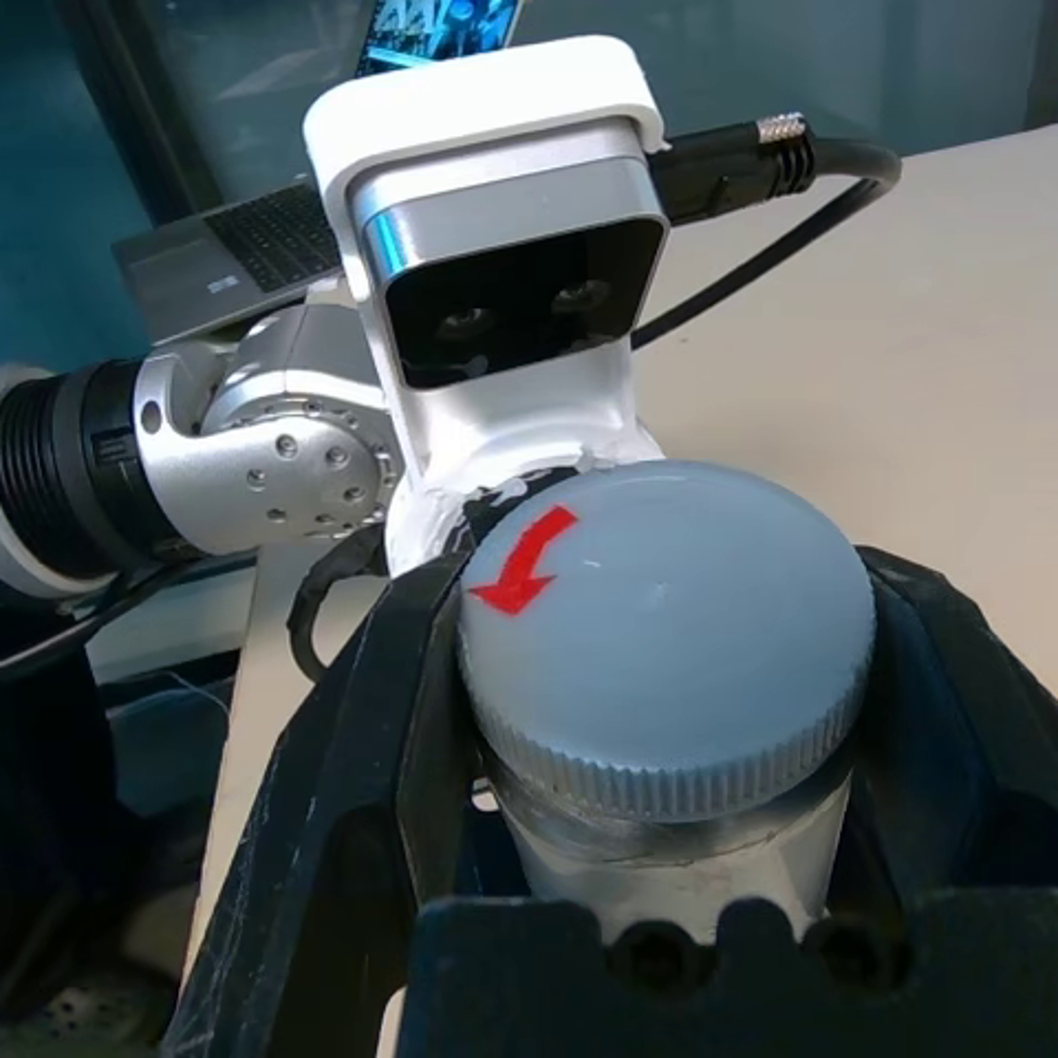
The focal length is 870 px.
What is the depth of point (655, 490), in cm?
11.8
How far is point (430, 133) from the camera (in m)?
0.14
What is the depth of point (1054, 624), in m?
0.32
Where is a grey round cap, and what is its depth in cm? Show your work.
Position in the image: (668, 618)
Edge pixels: (461, 641), (871, 641)
Apparent size = 871 − 461 = 410 px
Physical size ≈ 4.8 cm
Distance from the camera = focal length × physical size / apparent size = 870 × 4.8 / 410 = 10.2 cm
